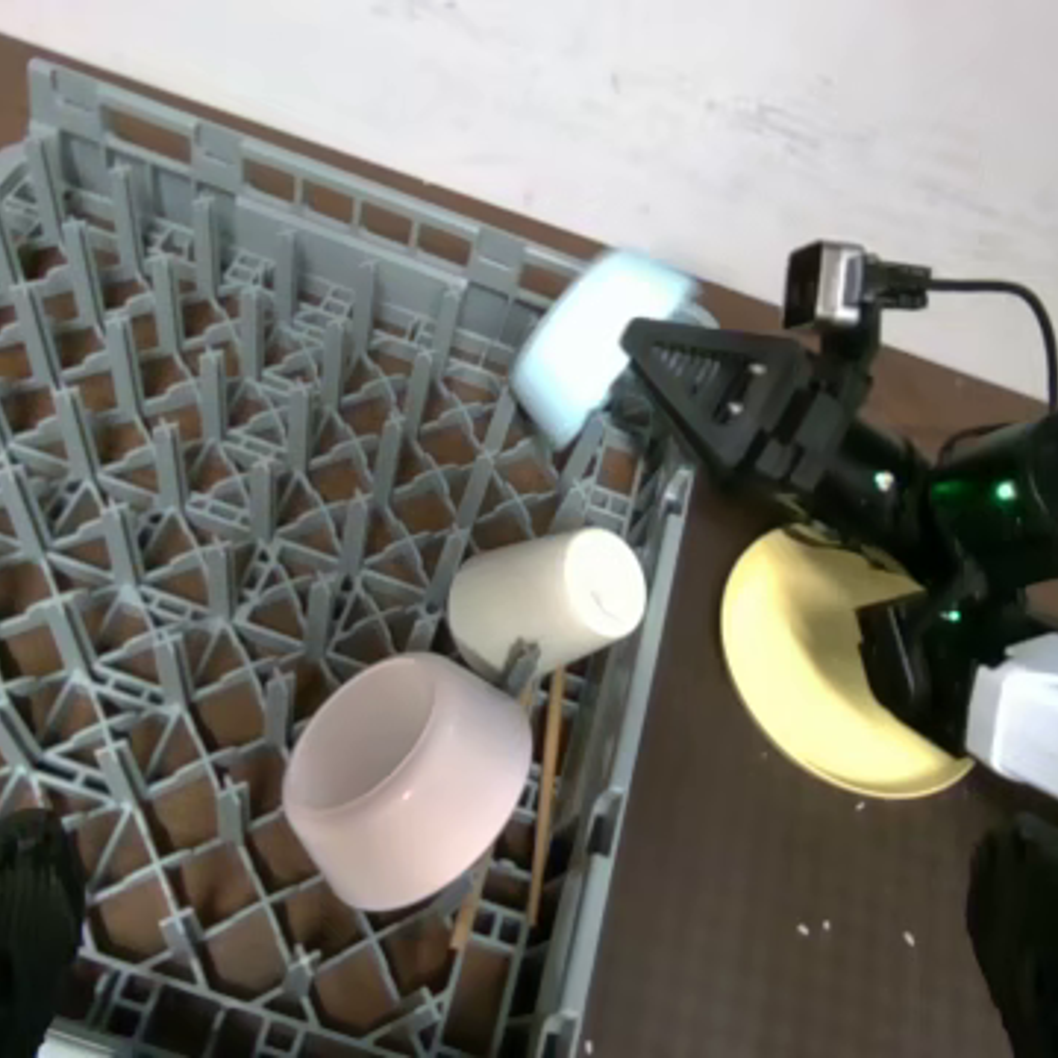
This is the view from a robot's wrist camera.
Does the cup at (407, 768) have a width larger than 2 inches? Yes.
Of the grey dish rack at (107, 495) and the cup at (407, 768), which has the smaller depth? The cup.
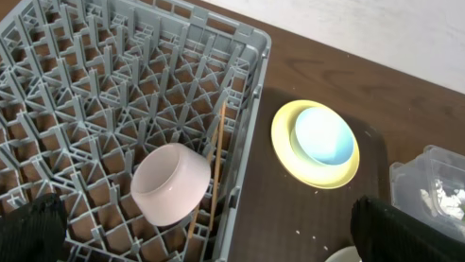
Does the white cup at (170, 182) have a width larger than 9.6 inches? No.
